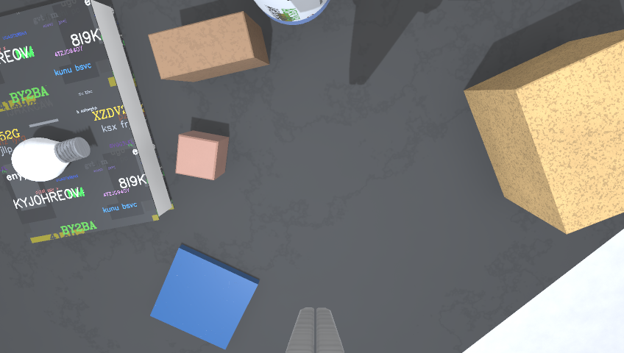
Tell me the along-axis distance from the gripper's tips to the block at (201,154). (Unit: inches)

The axial distance from the jaws to the block at (201,154) is 6.9 in.

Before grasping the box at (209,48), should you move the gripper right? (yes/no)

No.

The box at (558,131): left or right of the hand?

With the gripper as reference, the box at (558,131) sits to the right.

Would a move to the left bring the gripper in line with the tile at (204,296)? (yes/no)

Yes.

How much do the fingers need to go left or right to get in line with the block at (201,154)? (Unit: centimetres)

The side offset from the fingertips to the block at (201,154) works out to 9.3 cm left.

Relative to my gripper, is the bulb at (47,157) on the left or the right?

To reach the bulb at (47,157), the hand has to go left.

